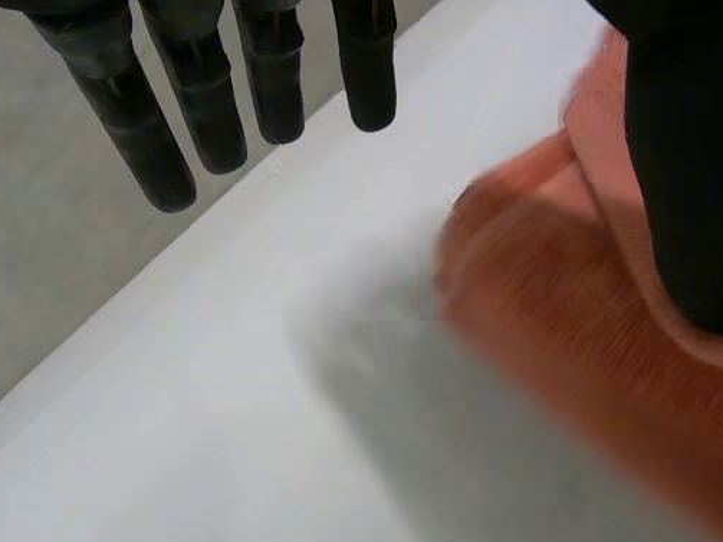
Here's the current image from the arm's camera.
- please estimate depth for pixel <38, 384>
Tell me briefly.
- Roughly 52 centimetres.
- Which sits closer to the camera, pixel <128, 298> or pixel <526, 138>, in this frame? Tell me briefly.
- The nearer one is pixel <526, 138>.
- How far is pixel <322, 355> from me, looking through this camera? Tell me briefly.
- About 22 centimetres.
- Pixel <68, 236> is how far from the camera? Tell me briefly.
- That's 56 centimetres.
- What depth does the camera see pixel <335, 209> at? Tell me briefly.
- Pixel <335, 209> sits about 33 centimetres away.
